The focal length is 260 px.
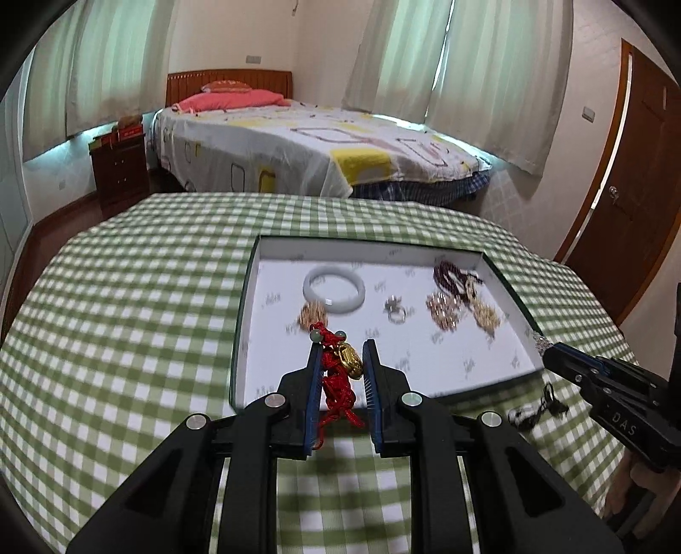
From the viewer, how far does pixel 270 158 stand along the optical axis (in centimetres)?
64.4

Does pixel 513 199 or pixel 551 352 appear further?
pixel 513 199

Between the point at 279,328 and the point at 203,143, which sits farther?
the point at 203,143

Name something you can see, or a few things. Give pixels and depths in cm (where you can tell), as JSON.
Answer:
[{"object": "door", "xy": [630, 192]}, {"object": "wooden nightstand", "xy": [121, 171]}, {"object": "green checked cloth", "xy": [128, 307], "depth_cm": 21.9}, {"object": "green-walled tray", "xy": [241, 337], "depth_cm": 20.4}, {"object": "gold pendant", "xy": [349, 359], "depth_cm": 12.0}]

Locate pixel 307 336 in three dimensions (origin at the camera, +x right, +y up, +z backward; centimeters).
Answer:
(-3.5, -4.8, -24.3)

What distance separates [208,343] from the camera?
0.708 feet

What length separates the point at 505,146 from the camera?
4.191ft

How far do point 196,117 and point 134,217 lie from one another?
1.18 metres

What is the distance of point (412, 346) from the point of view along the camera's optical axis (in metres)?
0.25

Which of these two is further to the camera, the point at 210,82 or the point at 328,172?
the point at 210,82

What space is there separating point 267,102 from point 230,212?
1.93m

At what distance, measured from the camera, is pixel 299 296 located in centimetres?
28.0

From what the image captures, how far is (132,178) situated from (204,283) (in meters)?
1.96

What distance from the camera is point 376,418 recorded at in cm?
7.2

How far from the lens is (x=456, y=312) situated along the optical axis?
0.992 ft

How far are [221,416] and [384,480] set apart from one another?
133 mm

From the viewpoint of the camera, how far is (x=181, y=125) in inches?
41.00

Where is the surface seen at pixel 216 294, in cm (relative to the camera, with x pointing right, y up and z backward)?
(-14.0, -1.0, -26.2)
